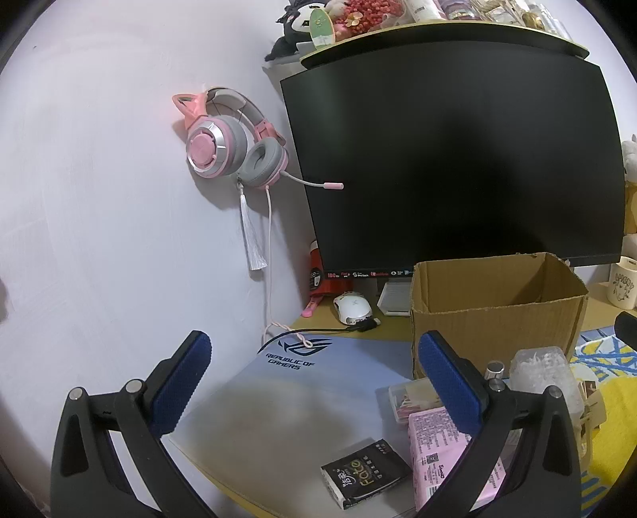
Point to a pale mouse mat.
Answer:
(279, 399)

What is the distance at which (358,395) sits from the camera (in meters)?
0.27

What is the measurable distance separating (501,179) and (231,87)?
20.63 inches

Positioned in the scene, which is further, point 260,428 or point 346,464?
point 260,428

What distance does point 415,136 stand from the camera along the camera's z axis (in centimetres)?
29.5

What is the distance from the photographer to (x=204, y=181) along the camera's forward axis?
1.192ft

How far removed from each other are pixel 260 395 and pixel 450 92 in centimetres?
49.6

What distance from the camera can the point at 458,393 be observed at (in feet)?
0.21

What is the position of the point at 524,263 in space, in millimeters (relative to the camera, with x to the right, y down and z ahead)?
(325, 3, 279)

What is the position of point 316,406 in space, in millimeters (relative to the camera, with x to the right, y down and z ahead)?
(1, 174, 260)

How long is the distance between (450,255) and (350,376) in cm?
23.2

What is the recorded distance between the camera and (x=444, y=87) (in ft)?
0.80

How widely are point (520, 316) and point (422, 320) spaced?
0.356 feet

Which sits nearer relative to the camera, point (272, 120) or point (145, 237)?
point (145, 237)

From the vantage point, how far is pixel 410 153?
30.8 cm

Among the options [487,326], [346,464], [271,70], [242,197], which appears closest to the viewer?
[346,464]

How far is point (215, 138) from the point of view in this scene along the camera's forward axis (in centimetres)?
28.7

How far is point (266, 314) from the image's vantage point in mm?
474
